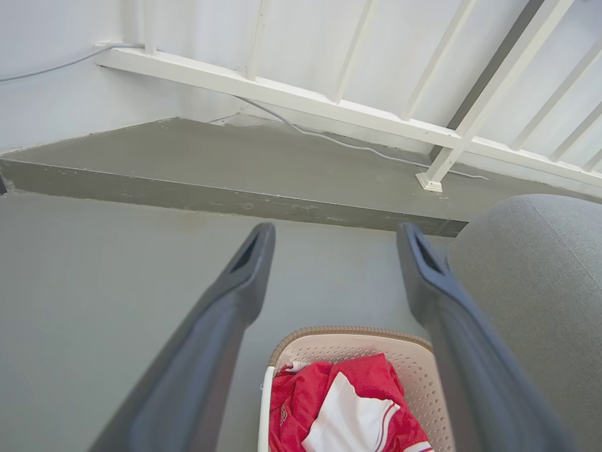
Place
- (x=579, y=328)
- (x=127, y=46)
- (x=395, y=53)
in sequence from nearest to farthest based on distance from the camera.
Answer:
(x=579, y=328)
(x=127, y=46)
(x=395, y=53)

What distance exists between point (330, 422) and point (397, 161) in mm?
739

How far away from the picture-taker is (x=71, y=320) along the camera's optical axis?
1.523ft

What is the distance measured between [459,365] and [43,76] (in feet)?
2.220

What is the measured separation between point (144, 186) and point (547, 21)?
0.887 metres

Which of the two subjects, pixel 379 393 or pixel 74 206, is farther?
pixel 74 206

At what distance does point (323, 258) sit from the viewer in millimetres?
674

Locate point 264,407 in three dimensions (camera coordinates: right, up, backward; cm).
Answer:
(-3.7, -18.8, -32.1)

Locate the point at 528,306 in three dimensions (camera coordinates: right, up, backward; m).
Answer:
(0.359, -0.128, -0.450)

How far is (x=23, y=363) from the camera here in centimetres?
41.3

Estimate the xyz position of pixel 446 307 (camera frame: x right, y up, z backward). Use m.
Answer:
(0.033, -0.019, -0.067)

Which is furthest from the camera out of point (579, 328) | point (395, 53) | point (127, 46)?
point (395, 53)

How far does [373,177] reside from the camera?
81.8 cm

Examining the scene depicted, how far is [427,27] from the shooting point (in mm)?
712

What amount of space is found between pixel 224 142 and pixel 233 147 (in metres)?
0.027

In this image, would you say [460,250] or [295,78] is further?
[295,78]

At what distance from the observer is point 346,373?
1.434 feet

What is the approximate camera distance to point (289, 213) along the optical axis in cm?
70.3

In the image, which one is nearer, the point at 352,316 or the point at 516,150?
the point at 352,316

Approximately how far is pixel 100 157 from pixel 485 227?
29.23 inches

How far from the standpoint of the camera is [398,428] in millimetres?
402

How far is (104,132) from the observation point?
641 millimetres

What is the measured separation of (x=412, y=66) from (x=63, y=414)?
983mm
